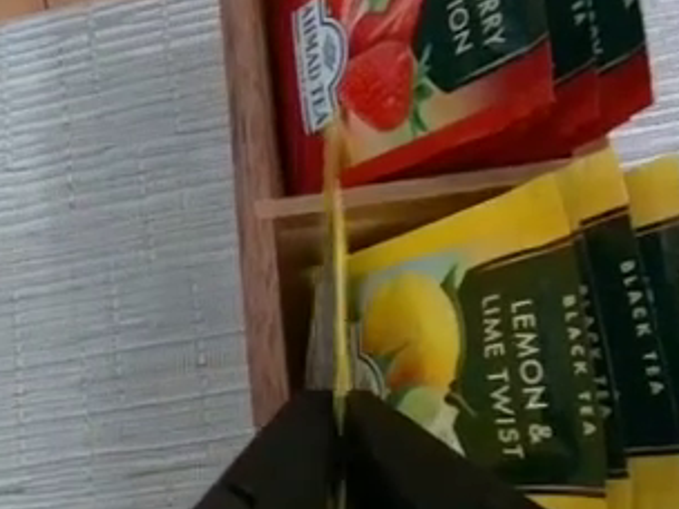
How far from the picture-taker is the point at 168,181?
21.5 centimetres

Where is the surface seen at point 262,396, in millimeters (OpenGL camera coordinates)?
(-16, -30, -149)

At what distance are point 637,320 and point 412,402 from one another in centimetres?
4.4

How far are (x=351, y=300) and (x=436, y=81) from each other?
0.049 metres

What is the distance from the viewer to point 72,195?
0.216 m

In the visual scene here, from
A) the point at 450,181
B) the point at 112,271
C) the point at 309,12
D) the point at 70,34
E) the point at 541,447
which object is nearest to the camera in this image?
the point at 541,447

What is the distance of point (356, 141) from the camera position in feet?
0.545

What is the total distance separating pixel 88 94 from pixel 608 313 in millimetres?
169

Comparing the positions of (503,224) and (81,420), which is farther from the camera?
(81,420)

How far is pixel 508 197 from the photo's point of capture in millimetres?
142

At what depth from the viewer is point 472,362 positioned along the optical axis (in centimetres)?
13.8

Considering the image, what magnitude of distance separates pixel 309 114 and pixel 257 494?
0.120 meters

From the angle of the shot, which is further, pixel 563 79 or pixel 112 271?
pixel 112 271

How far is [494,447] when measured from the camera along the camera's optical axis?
13.2cm

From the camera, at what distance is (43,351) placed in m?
0.203

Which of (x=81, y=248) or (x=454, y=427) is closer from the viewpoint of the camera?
(x=454, y=427)

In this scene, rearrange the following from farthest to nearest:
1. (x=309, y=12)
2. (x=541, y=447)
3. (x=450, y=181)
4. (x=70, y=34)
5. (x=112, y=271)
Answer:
(x=70, y=34) → (x=112, y=271) → (x=309, y=12) → (x=450, y=181) → (x=541, y=447)

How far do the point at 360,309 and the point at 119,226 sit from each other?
0.301 ft

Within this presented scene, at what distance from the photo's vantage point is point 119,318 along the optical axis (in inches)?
8.05

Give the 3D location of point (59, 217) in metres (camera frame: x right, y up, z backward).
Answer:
(-0.085, 0.011, -0.215)

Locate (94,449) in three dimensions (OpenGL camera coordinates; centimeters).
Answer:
(-6.8, -5.4, -19.4)

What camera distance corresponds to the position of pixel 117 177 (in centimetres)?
21.7

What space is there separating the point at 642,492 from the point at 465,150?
0.229 feet
